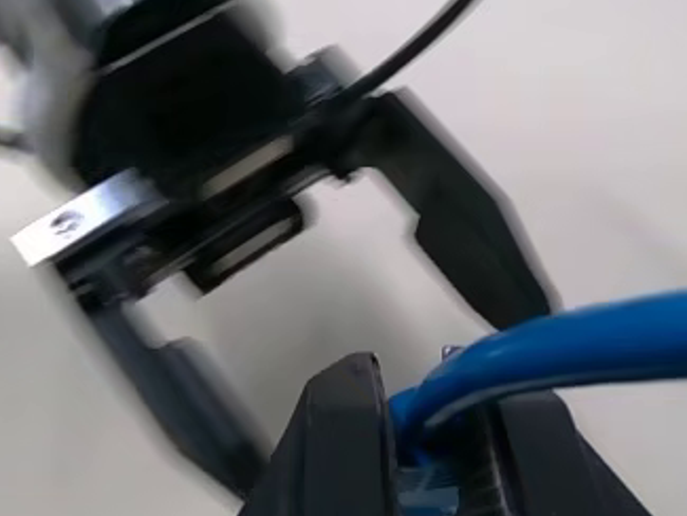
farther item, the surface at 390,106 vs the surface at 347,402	the surface at 390,106
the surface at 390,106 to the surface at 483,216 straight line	0.032 m
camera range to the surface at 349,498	0.066 m
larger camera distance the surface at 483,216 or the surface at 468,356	the surface at 483,216
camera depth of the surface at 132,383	0.156 m
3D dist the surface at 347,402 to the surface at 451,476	0.017 m
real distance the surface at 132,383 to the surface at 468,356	0.100 m
